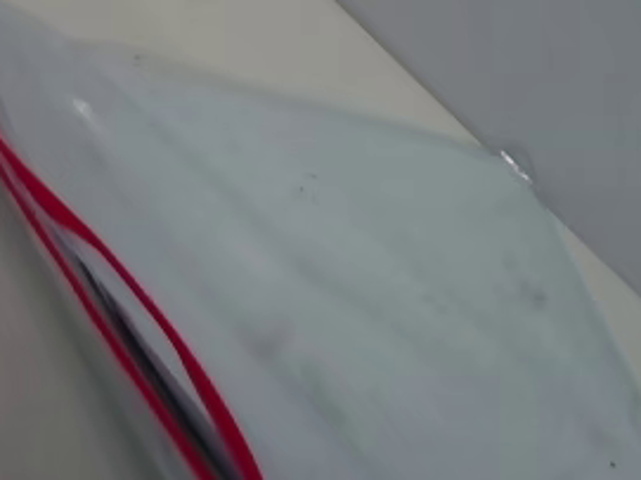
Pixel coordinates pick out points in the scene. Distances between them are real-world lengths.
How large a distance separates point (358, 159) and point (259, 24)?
0.211ft

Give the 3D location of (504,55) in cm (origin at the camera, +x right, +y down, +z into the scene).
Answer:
(6.2, -6.3, 49.5)

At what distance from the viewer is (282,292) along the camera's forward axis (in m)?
0.40

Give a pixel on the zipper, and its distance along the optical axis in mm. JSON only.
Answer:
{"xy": [102, 303], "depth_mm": 363}

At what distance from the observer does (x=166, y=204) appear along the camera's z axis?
401 mm

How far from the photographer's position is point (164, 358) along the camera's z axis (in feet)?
1.18

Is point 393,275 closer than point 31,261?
No

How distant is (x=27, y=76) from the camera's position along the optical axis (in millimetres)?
410

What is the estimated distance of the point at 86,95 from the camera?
41.8 cm

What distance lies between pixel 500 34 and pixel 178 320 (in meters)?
0.18

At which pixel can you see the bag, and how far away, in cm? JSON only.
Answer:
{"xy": [386, 377], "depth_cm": 39.8}

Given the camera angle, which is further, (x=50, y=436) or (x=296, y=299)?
(x=296, y=299)

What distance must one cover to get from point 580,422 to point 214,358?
119 mm

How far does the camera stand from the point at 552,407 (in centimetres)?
42.5

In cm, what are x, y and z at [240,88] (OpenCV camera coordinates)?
(-2.6, -4.9, 46.0)

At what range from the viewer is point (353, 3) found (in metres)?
0.53

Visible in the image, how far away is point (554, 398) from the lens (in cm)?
42.9

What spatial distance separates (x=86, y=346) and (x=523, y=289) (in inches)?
6.41

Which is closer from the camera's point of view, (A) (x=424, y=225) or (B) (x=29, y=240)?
(B) (x=29, y=240)
